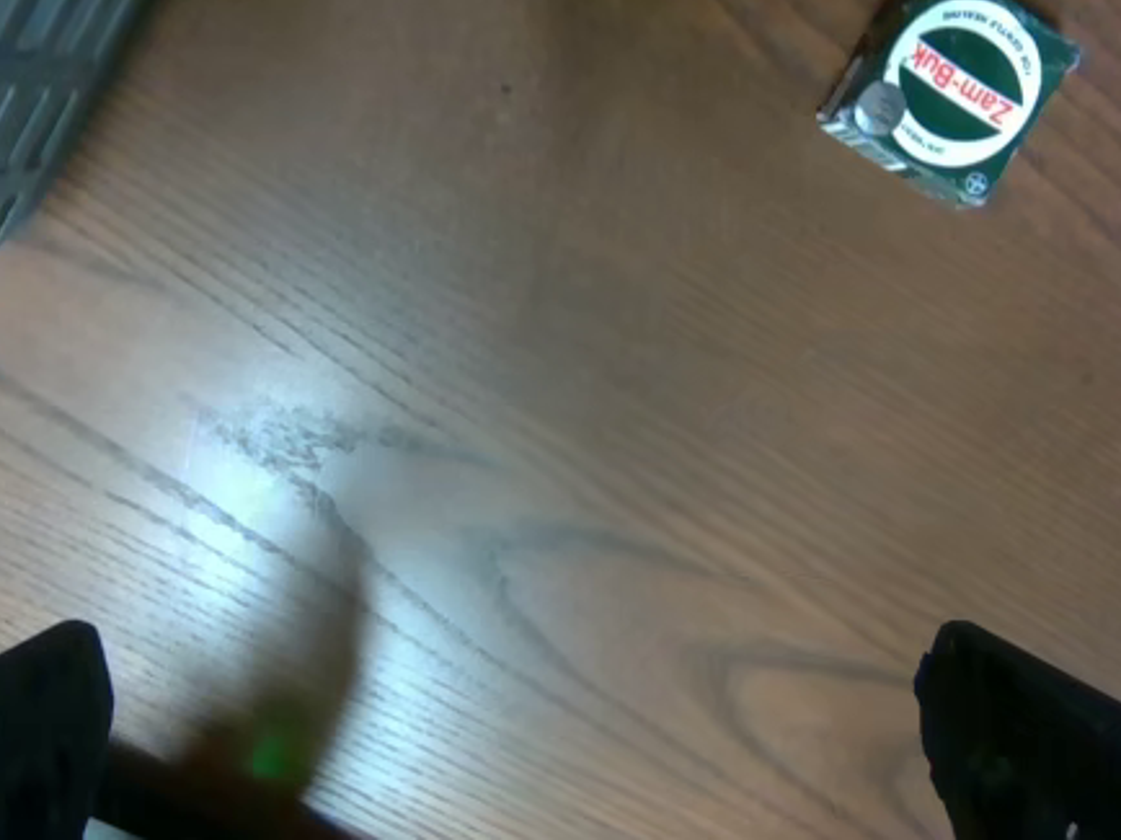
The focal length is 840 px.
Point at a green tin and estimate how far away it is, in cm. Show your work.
Location: (956, 68)
Endpoints: (870, 33), (1025, 135)
Span in the image = √((1025 − 870)² + (135 − 33)²) = 186 px
Real span ≈ 6.6 cm
Depth = focal length × real span ÷ span in the image = 840 × 6.6 ÷ 186 = 29.8 cm
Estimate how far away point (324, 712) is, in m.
0.362
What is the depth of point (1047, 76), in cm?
28.7
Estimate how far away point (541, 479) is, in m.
0.341
